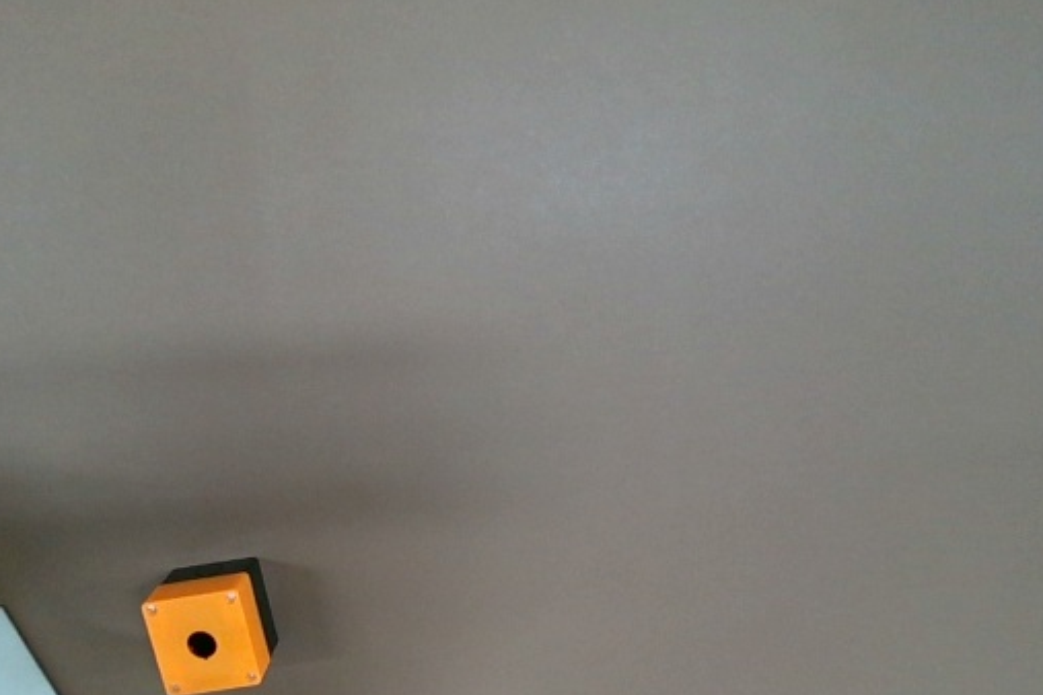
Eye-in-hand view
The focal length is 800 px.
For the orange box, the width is 3.4 inches.
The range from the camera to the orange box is 22.5 inches.
